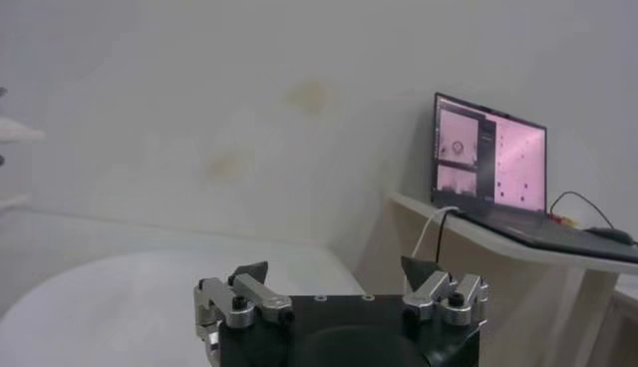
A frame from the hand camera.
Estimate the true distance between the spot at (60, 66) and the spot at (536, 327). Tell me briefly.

Roughly 136.5 centimeters in a straight line.

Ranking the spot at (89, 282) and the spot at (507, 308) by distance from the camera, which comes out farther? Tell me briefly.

The spot at (507, 308), I'd say.

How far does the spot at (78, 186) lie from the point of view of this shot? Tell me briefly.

About 60.4 centimeters.

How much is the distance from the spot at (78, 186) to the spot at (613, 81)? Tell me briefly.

My estimate is 139.4 centimeters.

